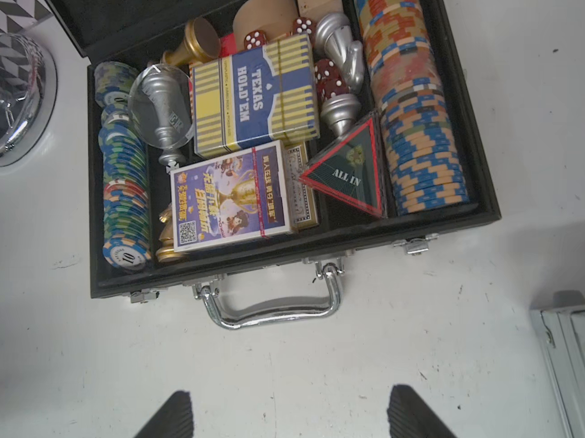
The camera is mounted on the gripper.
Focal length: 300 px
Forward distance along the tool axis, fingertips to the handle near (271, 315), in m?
The handle near (271, 315): 0.105 meters.
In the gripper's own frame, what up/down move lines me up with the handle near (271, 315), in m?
You'd move 0.061 meters down.
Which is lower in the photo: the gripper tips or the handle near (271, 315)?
The gripper tips are lower in the photo.
